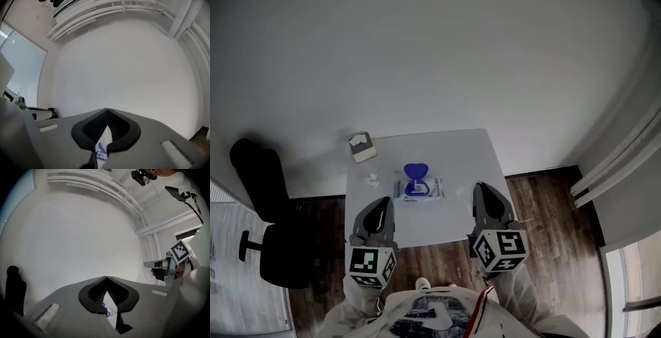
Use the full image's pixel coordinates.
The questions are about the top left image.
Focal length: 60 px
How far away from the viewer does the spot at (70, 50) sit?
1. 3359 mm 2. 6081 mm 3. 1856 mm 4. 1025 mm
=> 4
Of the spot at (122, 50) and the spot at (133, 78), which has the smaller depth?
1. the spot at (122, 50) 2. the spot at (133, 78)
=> 2
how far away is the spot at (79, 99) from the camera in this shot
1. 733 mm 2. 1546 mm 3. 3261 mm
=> 1
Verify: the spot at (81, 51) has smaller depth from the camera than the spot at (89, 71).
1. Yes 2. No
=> 2
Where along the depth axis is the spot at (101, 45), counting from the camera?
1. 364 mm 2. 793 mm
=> 2
